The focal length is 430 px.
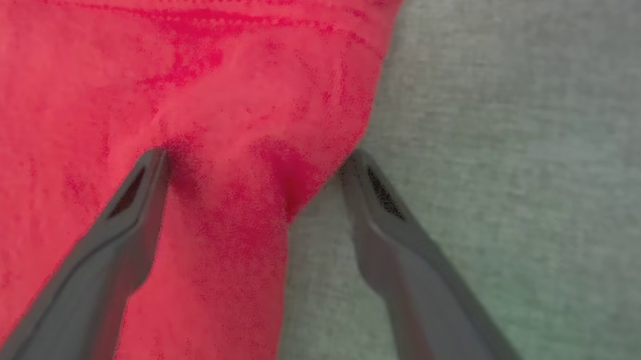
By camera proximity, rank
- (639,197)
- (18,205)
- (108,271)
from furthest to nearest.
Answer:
(18,205)
(639,197)
(108,271)

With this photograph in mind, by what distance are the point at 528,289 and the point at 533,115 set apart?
39mm

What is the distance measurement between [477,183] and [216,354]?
0.255 feet

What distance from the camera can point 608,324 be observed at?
0.105 meters

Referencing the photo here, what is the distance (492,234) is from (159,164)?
0.078 m

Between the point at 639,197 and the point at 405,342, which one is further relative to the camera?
the point at 639,197

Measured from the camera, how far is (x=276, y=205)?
11.0cm

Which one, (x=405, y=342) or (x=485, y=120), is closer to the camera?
(x=405, y=342)

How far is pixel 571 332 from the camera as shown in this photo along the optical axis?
0.105 m

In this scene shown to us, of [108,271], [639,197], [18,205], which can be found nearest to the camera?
[108,271]

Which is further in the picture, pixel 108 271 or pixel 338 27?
pixel 338 27

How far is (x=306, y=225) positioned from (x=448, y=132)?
41 millimetres

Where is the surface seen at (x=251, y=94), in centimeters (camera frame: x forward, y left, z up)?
(10.8, 1.7, 2.2)

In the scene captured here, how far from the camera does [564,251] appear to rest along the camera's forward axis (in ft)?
0.346

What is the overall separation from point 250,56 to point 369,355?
0.079m

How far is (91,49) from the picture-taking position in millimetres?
118

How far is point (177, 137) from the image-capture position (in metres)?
0.113

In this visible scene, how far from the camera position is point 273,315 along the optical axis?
11.2cm

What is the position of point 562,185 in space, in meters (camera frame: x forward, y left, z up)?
(0.106, -0.053, -0.001)

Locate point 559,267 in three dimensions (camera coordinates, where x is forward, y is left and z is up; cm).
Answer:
(10.5, -5.2, -1.9)

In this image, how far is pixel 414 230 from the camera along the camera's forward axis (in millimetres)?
85

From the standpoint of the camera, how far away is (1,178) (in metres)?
0.126
